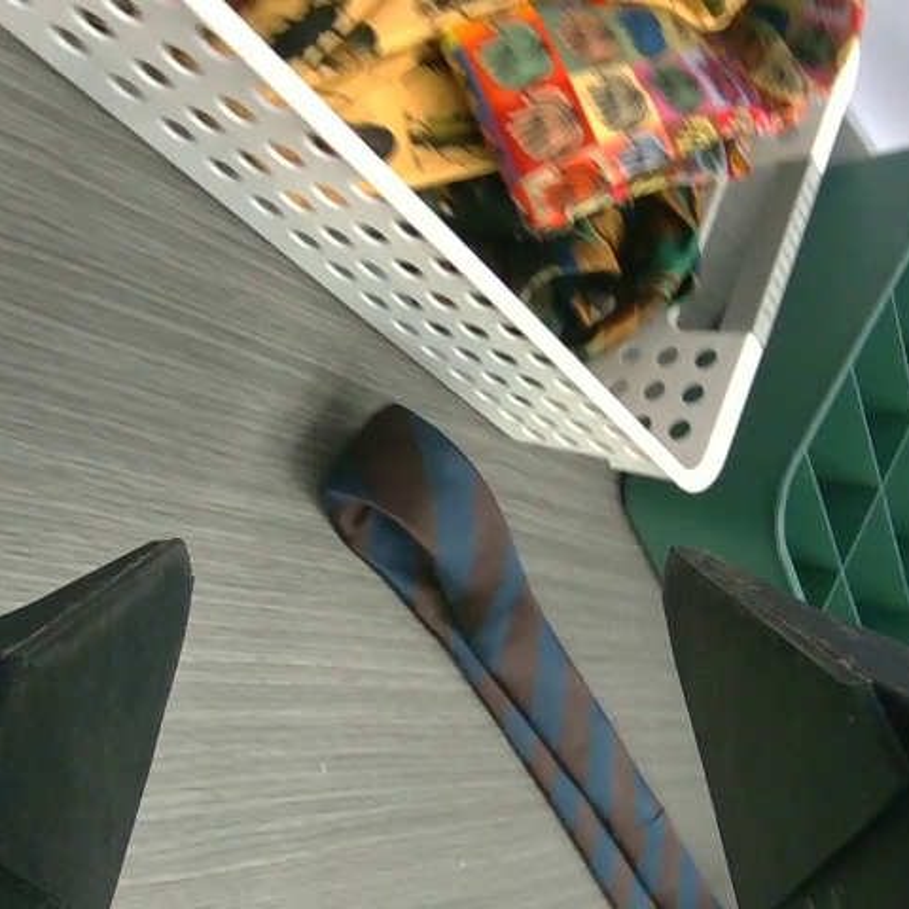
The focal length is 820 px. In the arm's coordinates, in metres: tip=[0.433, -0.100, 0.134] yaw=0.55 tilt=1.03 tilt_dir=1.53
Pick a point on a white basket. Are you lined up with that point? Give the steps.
White basket: pixel (167, 57)
Spot straight below the gripper: (148, 498)
Offset right in the picture ≈ -0.019 m (measured in the arm's xy plane; from this camera angle, the point appears right of the landing spot)
Offset up in the picture ≈ 0.102 m
Picture right, in the arm's axes = (cos(yaw), sin(yaw)) = (cos(0.55), sin(0.55)) = (0.853, 0.523)
Picture up, in the arm's axes = (-sin(yaw), cos(yaw)) = (-0.523, 0.853)
Move = offset right × picture right + offset up × picture up = -0.019 × (0.853, 0.523) + 0.102 × (-0.523, 0.853) = (-0.070, 0.077) m
Target = tip + move = (0.433, -0.100) + (-0.070, 0.077) = (0.363, -0.023) m
Length of the move = √((-0.070)² + 0.077²) = 0.104 m
Lined up (within 0.02 m)? 0.104 ≥ 0.02, so no
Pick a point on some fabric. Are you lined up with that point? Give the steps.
Fabric: pixel (411, 510)
Spot straight below the gripper: (148, 498)
Offset right in the picture ≈ 0.065 m
Offset up in the picture ≈ -0.005 m
Picture right, in the arm's axes = (cos(yaw), sin(yaw)) = (cos(0.55), sin(0.55)) = (0.853, 0.523)
Picture up, in the arm's axes = (-sin(yaw), cos(yaw)) = (-0.523, 0.853)
Move = offset right × picture right + offset up × picture up = 0.065 × (0.853, 0.523) + (-0.005) × (-0.523, 0.853) = (0.058, 0.030) m
Target = tip + move = (0.433, -0.100) + (0.058, 0.030) = (0.491, -0.070) m
Length of the move = √(0.058² + 0.030²) = 0.065 m
Lined up (within 0.02 m)? 0.065 ≥ 0.02, so no
